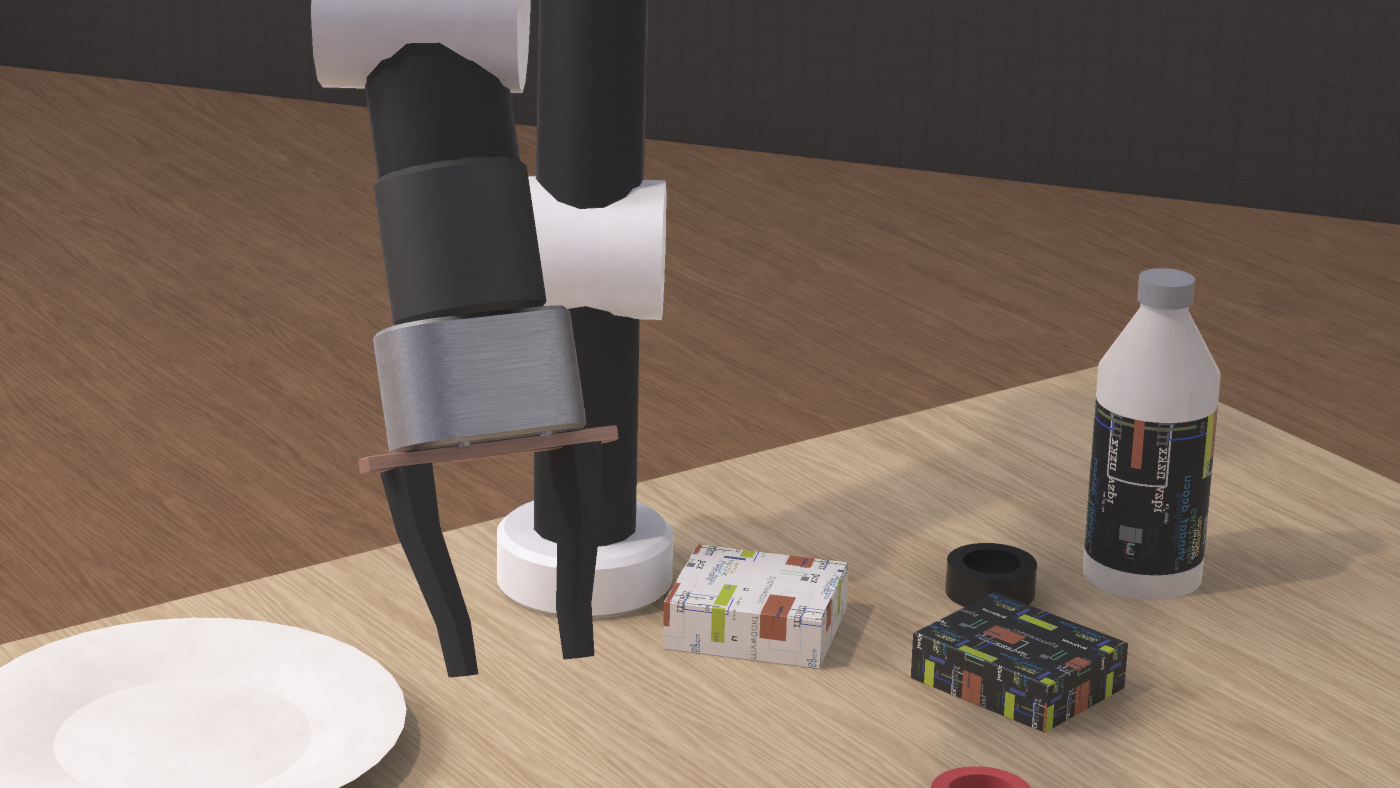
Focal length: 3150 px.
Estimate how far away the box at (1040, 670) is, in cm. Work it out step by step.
Physical span ~ 10.0 cm
Edge pixels: (926, 627), (1108, 696)
Span in the image = sqrt((1108 - 926)**2 + (696 - 627)**2) = 195 px
Depth = focal length * physical span / span in the image = 3150 * 10.0 / 195 = 161.5 cm
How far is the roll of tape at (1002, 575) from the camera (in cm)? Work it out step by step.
Physical span ~ 4.8 cm
Edge pixels: (946, 575), (1035, 575)
Span in the image = 1035 - 946 = 89 px
Depth = focal length * physical span / span in the image = 3150 * 4.8 / 89 = 169.9 cm
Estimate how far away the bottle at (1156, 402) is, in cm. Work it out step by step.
Physical span ~ 18.3 cm
Edge pixels: (1139, 598), (1168, 269)
Span in the image = sqrt((1168 - 1139)**2 + (598 - 269)**2) = 330 px
Depth = focal length * physical span / span in the image = 3150 * 18.3 / 330 = 174.7 cm
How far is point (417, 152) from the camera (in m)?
1.224
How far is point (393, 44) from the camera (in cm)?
122.6
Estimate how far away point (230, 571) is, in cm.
325.5
